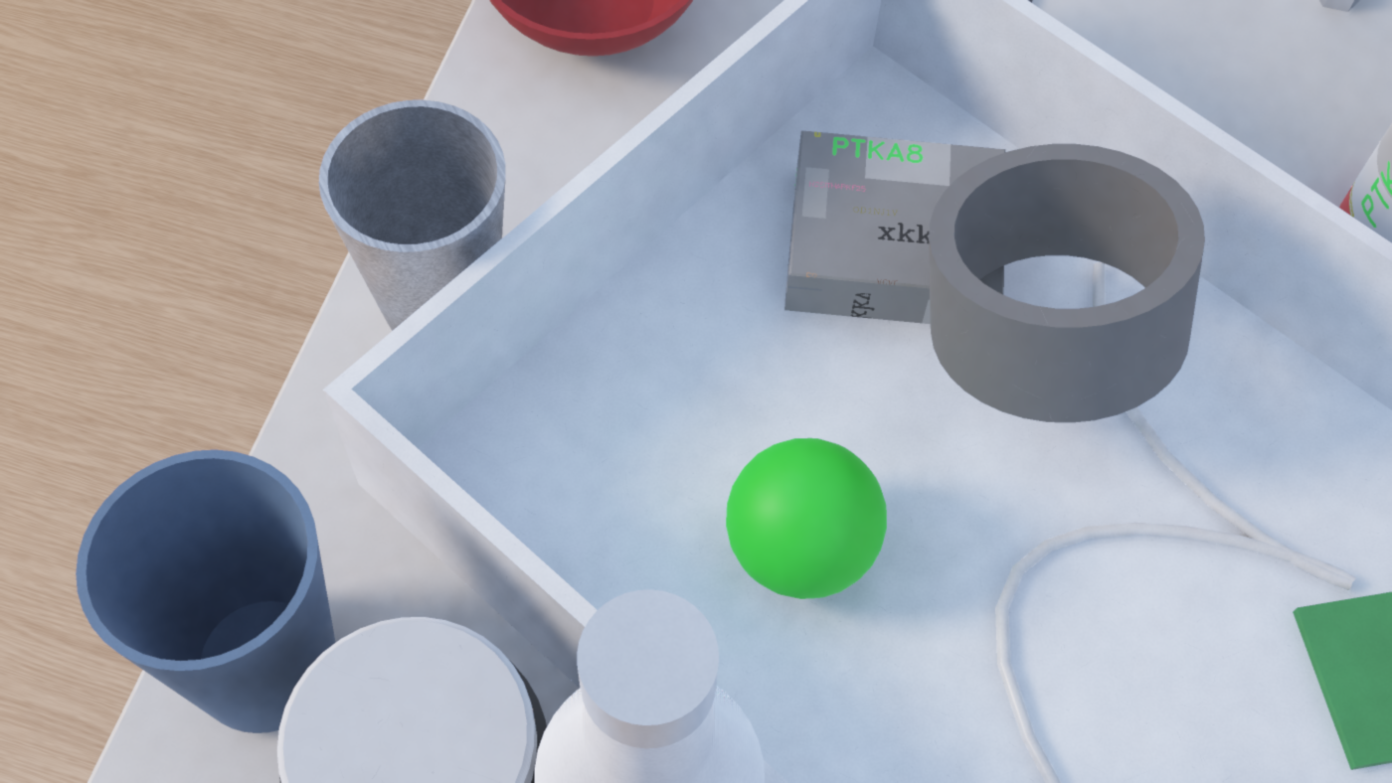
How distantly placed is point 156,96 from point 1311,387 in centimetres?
115.3

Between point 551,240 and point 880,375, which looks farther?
point 880,375

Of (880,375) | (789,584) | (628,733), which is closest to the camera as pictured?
(628,733)

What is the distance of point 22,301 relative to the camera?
1.39 m

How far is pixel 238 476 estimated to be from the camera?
52.2cm

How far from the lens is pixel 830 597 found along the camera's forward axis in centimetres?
59.9

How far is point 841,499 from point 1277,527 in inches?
7.00

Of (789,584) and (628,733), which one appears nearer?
(628,733)

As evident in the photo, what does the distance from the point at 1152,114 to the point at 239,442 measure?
0.91 meters

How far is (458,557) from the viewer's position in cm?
58.1

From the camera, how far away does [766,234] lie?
2.209ft

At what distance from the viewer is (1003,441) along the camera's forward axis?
63.1 centimetres

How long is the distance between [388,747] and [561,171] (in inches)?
11.83

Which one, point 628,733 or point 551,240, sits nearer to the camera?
point 628,733

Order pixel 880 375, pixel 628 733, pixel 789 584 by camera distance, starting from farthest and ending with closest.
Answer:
pixel 880 375 > pixel 789 584 > pixel 628 733

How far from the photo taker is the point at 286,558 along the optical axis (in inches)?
22.06

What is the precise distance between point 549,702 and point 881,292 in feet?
0.66

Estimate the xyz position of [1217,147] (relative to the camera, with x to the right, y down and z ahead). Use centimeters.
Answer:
(19.3, -9.0, 61.1)

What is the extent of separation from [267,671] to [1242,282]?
1.304ft

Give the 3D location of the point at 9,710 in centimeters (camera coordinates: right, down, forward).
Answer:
(-50.9, 23.7, 122.6)

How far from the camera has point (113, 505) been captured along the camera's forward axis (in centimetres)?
50.7

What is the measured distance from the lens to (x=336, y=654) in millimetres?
472

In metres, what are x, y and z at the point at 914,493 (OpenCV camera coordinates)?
(0.082, 0.038, 0.620)
